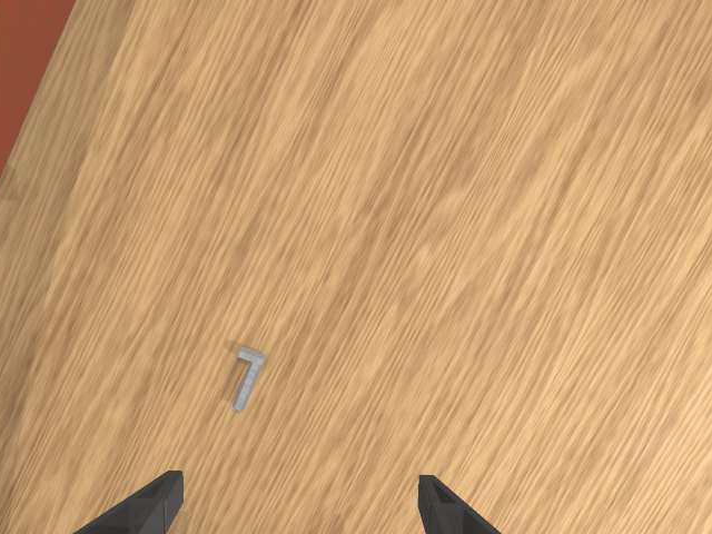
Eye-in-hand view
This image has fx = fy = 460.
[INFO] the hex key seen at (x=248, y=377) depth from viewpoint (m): 0.280
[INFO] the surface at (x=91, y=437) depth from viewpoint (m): 0.286
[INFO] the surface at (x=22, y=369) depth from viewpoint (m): 0.279
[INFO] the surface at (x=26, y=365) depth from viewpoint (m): 0.279
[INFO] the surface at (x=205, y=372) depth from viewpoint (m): 0.286
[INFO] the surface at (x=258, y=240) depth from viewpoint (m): 0.279
